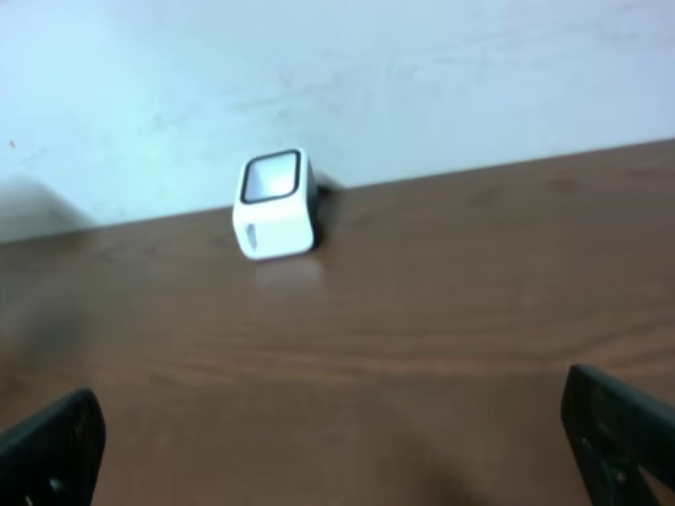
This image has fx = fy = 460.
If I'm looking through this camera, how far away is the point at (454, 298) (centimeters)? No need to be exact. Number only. 39
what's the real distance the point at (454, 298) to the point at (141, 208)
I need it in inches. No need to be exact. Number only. 22
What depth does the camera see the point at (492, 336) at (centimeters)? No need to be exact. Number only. 35
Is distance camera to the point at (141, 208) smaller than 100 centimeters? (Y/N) Y.
